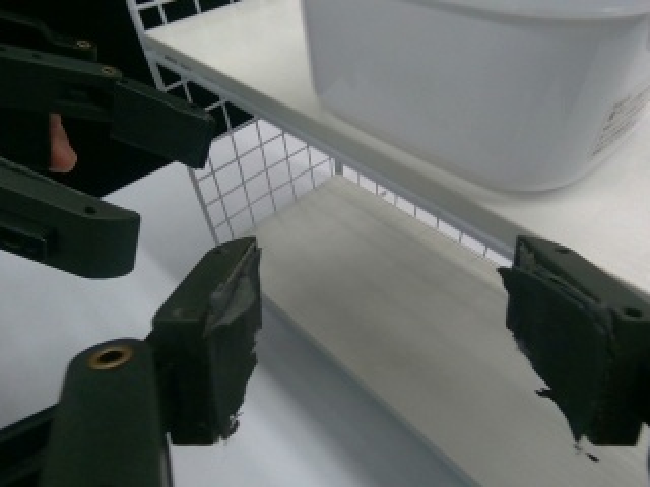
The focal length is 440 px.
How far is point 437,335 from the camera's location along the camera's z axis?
1.046 ft

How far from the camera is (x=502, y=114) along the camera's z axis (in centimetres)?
12.6

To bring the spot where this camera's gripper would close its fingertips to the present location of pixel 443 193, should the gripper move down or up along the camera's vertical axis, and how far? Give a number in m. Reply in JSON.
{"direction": "up", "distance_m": 0.023}

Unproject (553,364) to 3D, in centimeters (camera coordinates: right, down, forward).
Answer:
(4.5, 2.4, 8.4)

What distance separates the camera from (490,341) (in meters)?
0.311

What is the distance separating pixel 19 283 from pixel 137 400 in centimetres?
43.2

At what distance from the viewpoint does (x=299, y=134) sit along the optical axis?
19.9cm

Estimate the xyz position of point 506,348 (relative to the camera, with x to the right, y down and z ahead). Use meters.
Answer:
(0.129, 0.074, 0.306)

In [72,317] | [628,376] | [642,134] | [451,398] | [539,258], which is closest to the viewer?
[628,376]

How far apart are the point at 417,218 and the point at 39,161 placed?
31.4 cm

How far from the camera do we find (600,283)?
7.7 centimetres

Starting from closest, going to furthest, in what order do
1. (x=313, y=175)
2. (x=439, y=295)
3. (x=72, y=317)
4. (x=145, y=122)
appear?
(x=145, y=122) < (x=439, y=295) < (x=72, y=317) < (x=313, y=175)

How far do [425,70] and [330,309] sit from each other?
23.6 centimetres

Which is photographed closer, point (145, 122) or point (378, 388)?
point (145, 122)

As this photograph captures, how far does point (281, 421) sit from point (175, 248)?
20.5cm

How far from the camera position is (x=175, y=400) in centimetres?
7.5

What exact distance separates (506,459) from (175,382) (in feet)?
0.814

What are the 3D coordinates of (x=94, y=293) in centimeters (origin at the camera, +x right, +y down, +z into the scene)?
(-20.1, 4.4, 39.7)

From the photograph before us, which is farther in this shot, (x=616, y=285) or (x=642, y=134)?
(x=642, y=134)

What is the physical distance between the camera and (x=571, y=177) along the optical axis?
13.7 cm

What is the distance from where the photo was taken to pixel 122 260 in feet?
0.430

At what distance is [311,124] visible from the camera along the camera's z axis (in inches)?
7.35

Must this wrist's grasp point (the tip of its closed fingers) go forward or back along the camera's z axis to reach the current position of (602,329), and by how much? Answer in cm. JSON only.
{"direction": "back", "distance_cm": 4.2}

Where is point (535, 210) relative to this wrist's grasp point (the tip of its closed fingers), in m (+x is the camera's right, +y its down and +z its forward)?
(0.050, -0.017, 0.022)

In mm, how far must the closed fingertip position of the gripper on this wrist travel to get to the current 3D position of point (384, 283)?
251

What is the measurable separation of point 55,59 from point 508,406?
11.83 inches

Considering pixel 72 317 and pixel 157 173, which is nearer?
pixel 72 317
